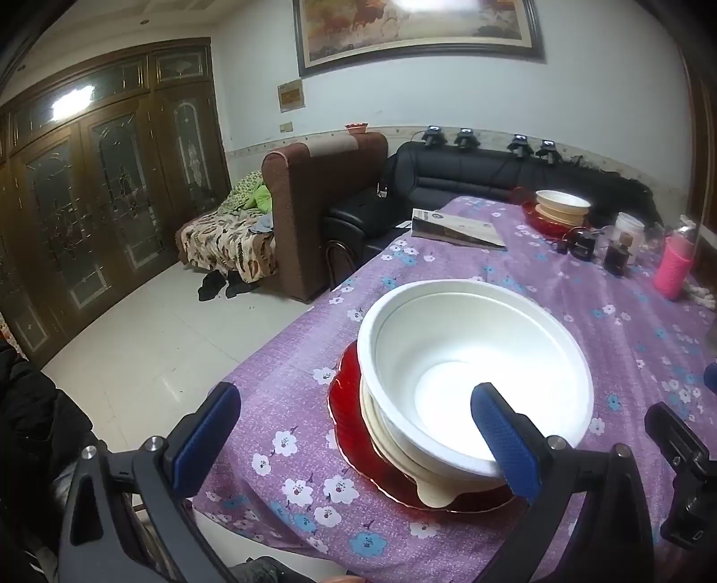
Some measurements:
point (469, 99)/point (254, 183) closer to camera - point (469, 99)
farther from viewpoint point (436, 144) vs point (240, 128) - point (240, 128)
point (551, 140) distance from lens - 1.13m
